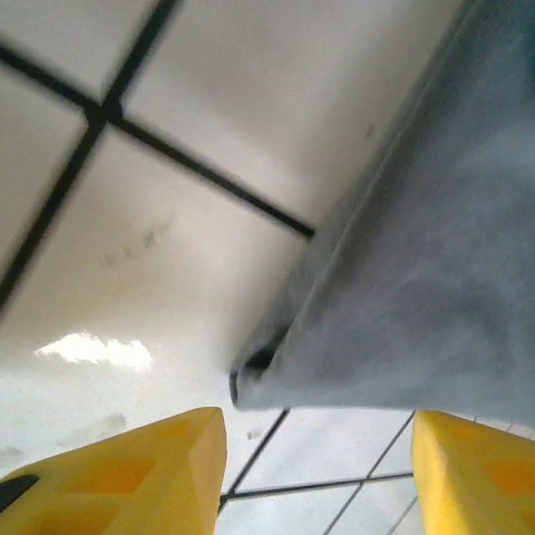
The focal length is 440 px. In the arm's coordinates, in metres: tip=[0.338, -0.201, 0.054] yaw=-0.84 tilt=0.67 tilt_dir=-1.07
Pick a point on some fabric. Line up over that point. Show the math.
Fabric: pixel (467, 284)
Where the gripper would land: (224, 328)
Error right in the picture ≈ 0.088 m
Error up in the picture ≈ -0.016 m (measured parallel to the ground, though from here the point appears above the landing spot)
Picture right, in the arm's axes = (cos(yaw), sin(yaw)) = (cos(-0.84), sin(-0.84)) = (0.667, -0.745)
Picture up, in the arm's axes = (-sin(yaw), cos(yaw)) = (0.745, 0.667)
Move = error right · picture right + error up · picture up = 0.088 · (0.667, -0.745) + (-0.016) · (0.745, 0.667) = (0.047, -0.076) m
New position = tip + move = (0.338, -0.201) + (0.047, -0.076) = (0.385, -0.277) m
Length of the move = √(0.047² + (-0.076)²) = 0.089 m
Lined up already (within 0.02 m)? 0.089 ≥ 0.02, so no
